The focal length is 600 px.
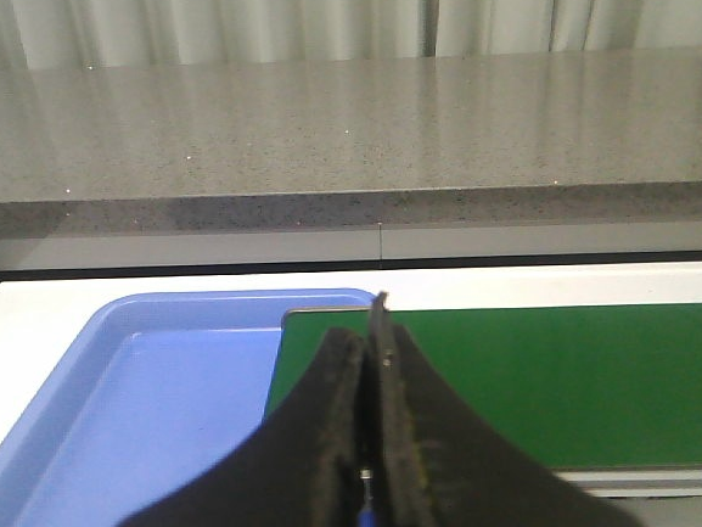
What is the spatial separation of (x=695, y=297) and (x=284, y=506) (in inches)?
23.94

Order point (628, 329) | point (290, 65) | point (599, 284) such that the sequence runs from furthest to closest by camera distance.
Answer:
point (290, 65) > point (599, 284) > point (628, 329)

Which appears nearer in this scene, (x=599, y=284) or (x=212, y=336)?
(x=212, y=336)

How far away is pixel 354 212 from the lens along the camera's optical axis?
0.613 metres

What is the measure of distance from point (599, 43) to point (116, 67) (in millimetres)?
955

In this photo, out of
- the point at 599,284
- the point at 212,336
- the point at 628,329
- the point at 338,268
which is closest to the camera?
the point at 628,329

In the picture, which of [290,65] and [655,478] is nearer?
[655,478]

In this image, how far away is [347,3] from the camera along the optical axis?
1131mm

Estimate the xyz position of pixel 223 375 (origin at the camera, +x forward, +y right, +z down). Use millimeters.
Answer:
(508, -106, 93)

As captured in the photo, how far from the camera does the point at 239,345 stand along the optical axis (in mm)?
540

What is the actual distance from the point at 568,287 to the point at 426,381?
1.795 feet

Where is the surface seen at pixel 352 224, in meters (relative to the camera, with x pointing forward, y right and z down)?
(0.621, 0.001, -0.041)

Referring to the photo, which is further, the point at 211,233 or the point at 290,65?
the point at 290,65

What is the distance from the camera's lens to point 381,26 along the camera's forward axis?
3.847ft

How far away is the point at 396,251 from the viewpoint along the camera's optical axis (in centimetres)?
64.5

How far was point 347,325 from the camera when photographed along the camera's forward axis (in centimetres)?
44.8

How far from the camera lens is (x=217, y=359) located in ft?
1.724

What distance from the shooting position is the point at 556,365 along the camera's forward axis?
0.400 m

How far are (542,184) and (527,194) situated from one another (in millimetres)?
19

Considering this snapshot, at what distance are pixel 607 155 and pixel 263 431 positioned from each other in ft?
2.163

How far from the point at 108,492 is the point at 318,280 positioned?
28.8 cm

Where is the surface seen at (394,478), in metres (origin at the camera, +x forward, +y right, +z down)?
(0.074, 0.005, 0.026)

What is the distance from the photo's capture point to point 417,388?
0.091 meters
